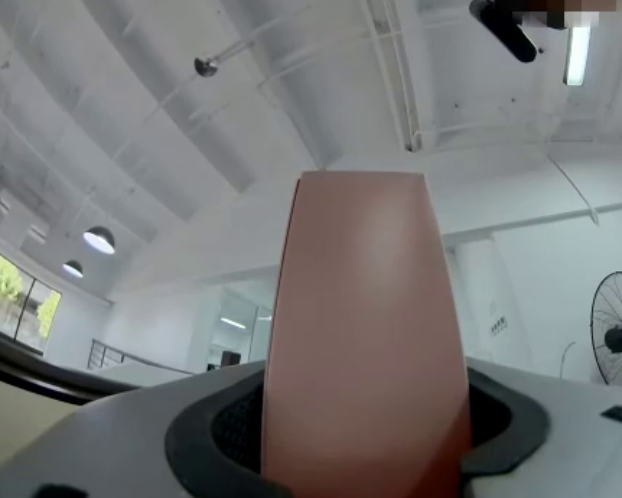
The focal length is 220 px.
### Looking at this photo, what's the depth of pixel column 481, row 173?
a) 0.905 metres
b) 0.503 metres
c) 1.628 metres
c

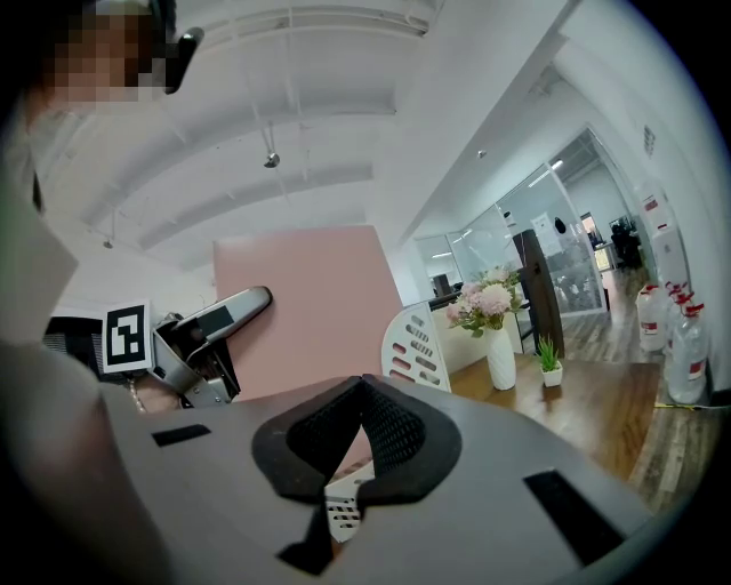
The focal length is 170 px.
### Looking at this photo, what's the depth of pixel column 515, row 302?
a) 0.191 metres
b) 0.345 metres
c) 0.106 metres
b

